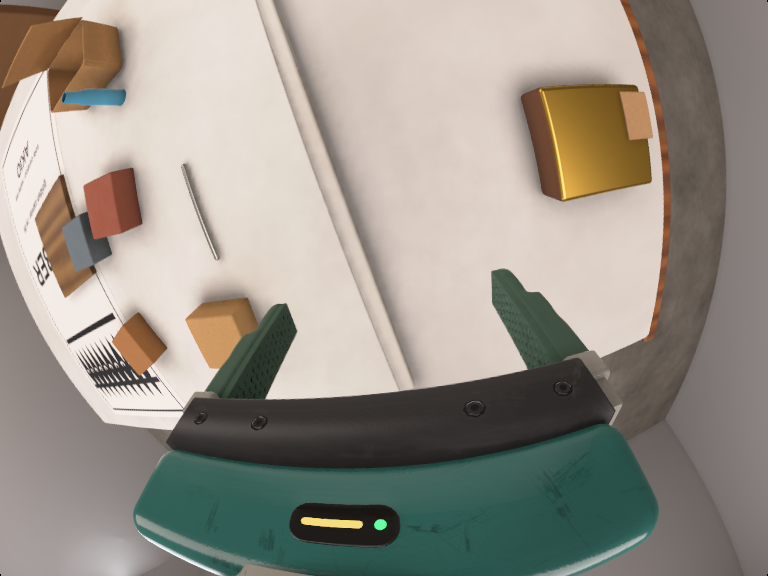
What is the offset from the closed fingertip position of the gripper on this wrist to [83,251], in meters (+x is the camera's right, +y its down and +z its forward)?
(-0.508, -0.070, 0.140)

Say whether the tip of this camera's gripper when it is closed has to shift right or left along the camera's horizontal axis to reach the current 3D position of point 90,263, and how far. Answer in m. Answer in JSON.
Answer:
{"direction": "left", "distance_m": 0.493}

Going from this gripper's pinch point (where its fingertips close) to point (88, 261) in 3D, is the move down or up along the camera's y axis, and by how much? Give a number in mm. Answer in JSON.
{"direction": "up", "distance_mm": 53}

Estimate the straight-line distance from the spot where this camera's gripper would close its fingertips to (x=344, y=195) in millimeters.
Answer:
207

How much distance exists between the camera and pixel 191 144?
277 millimetres

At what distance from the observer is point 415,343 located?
16.54 inches

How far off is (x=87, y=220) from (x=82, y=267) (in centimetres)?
8.8

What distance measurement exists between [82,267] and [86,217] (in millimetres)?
92

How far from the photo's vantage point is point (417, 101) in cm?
27.7

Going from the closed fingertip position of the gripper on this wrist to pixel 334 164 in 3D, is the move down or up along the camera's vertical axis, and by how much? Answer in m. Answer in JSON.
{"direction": "up", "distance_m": 0.150}

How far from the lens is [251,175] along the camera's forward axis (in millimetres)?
297

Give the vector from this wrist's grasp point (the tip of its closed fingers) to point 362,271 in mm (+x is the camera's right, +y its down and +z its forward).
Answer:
(-29, -28, 198)

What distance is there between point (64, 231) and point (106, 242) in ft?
0.345

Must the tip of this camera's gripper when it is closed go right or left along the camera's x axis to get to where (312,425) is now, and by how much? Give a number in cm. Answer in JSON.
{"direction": "left", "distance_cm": 1.8}

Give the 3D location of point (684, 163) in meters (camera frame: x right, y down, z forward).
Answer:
(1.581, -0.655, 0.813)

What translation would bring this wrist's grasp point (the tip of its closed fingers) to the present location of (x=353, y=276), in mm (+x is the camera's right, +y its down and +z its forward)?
(-40, -22, 198)

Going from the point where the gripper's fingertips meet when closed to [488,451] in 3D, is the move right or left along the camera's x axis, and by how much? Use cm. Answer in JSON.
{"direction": "right", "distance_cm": 1.7}

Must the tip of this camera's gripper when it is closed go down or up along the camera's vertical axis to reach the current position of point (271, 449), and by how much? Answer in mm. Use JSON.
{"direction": "down", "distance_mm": 27}

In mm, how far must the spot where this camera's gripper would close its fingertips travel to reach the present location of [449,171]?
227

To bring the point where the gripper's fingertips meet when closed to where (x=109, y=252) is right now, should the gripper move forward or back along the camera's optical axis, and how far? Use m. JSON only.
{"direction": "forward", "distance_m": 0.186}
